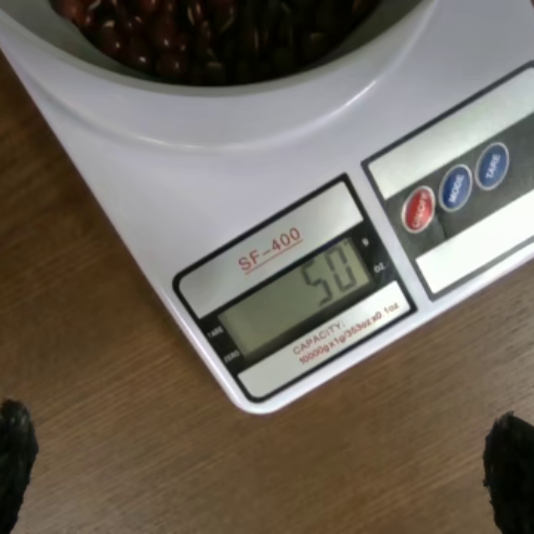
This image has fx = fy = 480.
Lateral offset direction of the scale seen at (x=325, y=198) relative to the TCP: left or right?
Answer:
right
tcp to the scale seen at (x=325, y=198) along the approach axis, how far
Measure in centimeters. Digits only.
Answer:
8.2
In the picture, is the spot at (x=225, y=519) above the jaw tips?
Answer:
no
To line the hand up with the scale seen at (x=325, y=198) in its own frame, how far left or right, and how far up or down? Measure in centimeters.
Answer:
right 1.9; up 2.3
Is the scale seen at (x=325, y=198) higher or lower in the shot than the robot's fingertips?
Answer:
higher
